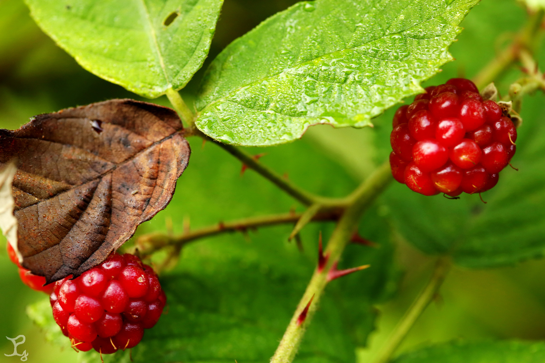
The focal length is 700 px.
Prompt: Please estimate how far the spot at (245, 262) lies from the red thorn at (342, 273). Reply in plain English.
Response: ~27 millimetres

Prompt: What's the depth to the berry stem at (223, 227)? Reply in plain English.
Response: Approximately 96 millimetres.

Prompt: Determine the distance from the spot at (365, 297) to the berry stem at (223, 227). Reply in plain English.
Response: I get 31 millimetres.

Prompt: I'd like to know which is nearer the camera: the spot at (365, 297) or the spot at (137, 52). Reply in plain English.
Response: The spot at (137, 52) is nearer.

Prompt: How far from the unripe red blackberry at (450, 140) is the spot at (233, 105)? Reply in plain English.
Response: Just about 24 millimetres.

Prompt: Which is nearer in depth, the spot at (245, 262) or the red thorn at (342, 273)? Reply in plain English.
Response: The red thorn at (342, 273) is in front.

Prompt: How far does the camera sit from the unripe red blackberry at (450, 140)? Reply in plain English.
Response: The depth is 75 millimetres.

